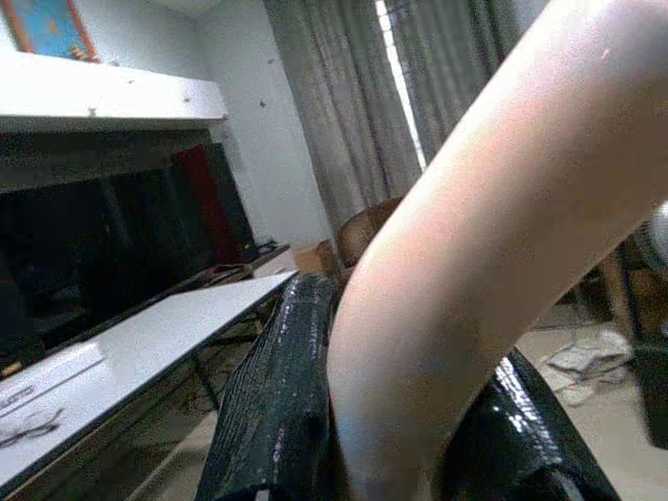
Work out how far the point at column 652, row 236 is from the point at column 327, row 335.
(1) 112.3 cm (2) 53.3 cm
(1)
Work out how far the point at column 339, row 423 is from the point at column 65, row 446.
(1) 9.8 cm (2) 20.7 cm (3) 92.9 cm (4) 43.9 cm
(3)
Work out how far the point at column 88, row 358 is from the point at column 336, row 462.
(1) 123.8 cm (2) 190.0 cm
(1)
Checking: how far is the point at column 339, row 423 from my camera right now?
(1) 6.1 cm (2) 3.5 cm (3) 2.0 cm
(1)
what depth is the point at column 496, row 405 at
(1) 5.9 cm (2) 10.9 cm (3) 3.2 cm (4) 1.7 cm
(1)
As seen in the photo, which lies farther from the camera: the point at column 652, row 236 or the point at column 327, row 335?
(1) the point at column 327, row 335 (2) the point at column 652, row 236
(2)
